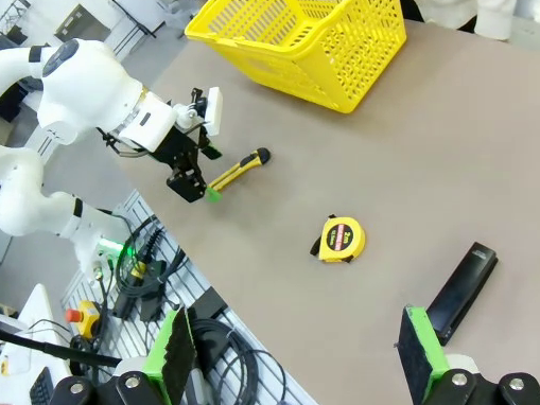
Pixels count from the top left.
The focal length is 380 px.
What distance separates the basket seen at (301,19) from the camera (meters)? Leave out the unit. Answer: 0.781
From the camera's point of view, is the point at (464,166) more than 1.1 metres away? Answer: Nope
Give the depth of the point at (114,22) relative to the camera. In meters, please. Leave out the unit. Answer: 3.889
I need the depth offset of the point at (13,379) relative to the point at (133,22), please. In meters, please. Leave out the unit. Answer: -3.007
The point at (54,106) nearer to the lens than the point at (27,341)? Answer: Yep
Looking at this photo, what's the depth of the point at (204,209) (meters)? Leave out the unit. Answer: 0.707
